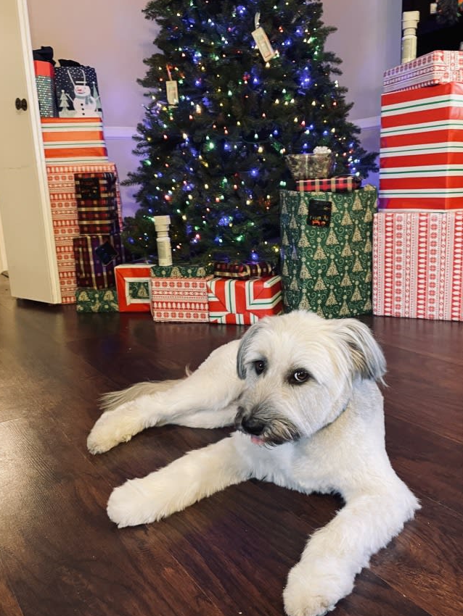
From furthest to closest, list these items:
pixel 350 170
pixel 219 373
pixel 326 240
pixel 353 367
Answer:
pixel 350 170 → pixel 326 240 → pixel 219 373 → pixel 353 367

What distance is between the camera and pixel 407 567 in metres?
1.04

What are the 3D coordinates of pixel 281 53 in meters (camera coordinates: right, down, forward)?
(0.28, -1.40, 3.01)

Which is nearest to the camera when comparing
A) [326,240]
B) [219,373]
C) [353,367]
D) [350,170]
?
[353,367]

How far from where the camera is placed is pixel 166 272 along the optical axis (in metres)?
2.92

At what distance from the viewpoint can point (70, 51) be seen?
3.99 meters

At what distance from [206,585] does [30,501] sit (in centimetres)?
54

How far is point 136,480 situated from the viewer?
4.13ft

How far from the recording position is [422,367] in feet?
6.87

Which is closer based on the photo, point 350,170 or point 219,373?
point 219,373

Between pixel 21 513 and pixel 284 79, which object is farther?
pixel 284 79

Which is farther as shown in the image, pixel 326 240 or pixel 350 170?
pixel 350 170

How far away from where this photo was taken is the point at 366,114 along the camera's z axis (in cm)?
387

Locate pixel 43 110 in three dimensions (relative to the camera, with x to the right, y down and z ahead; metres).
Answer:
(-1.10, -1.16, 3.24)

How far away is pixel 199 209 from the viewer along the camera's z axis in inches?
123

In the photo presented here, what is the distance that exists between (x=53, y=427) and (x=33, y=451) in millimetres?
153

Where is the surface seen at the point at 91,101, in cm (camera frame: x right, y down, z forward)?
(-85, -126, 335)

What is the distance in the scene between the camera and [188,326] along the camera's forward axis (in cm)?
285

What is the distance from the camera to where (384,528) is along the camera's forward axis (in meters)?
1.05

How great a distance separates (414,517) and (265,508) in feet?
1.06

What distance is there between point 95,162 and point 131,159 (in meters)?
1.01

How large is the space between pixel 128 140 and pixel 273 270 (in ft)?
6.19

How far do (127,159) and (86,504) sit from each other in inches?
135
